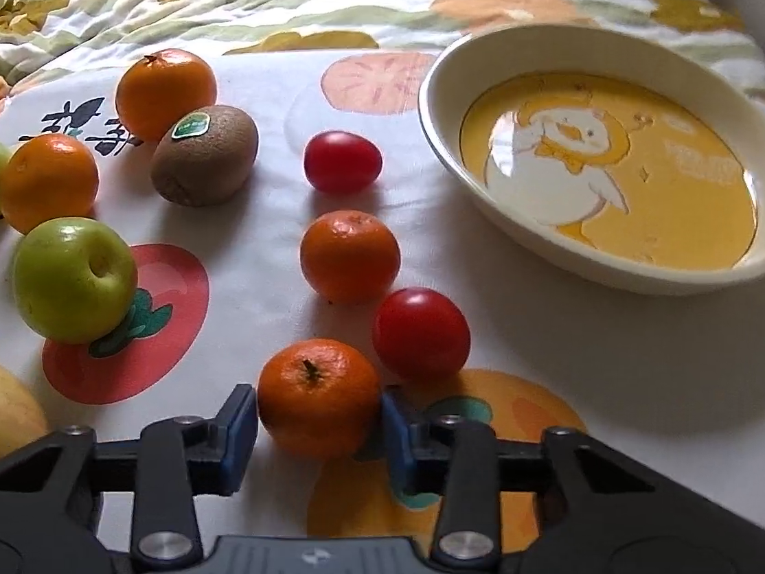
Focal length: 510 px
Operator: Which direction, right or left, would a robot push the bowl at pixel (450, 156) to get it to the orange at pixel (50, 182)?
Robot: Left.
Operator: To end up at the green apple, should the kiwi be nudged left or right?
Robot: Left.
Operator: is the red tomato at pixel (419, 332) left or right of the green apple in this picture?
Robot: Right.
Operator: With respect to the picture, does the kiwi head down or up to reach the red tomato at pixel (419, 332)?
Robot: Down.
